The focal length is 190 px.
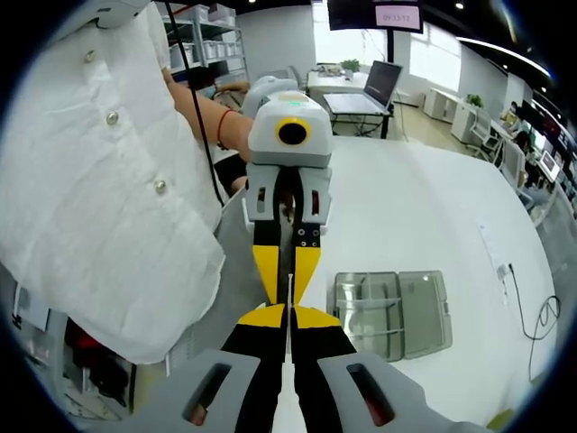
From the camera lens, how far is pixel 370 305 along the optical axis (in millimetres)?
289

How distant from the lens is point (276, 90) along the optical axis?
0.479ft

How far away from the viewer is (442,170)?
55.4cm

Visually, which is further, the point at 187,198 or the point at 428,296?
the point at 428,296

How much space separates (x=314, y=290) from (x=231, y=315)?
0.537ft

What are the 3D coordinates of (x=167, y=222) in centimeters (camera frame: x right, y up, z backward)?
(-11.4, -0.2, -15.3)

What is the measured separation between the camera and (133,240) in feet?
0.387

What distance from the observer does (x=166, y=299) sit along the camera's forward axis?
14.6cm

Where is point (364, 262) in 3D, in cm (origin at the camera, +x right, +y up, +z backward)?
(15.7, -8.6, -36.9)

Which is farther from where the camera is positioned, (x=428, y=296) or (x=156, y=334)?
(x=428, y=296)

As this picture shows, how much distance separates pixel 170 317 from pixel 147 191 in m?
0.125

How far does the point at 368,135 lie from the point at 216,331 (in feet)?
8.128

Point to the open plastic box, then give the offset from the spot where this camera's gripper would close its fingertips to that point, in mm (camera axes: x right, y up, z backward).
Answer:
(392,314), offset (182, -107, -151)

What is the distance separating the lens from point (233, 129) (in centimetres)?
25.3

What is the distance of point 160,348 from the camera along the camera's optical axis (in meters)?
0.134

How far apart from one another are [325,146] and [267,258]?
0.345 feet

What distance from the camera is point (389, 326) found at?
0.274 metres

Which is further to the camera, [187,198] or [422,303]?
[422,303]
